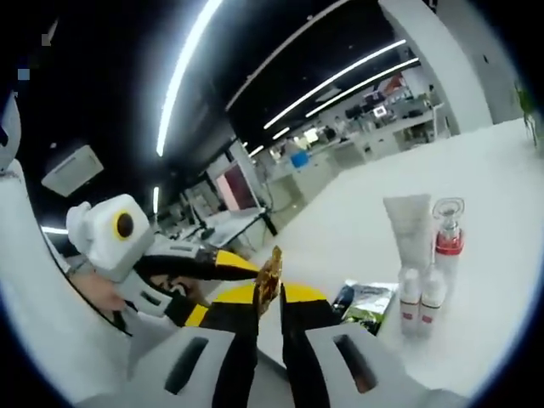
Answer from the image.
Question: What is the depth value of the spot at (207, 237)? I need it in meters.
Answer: Somewhere near 0.873 m.

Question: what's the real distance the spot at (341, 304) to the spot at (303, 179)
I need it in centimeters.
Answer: That's roughly 289.3 cm.

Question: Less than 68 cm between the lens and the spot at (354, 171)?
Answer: no

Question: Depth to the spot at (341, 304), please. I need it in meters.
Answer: Estimated at 0.280 m.

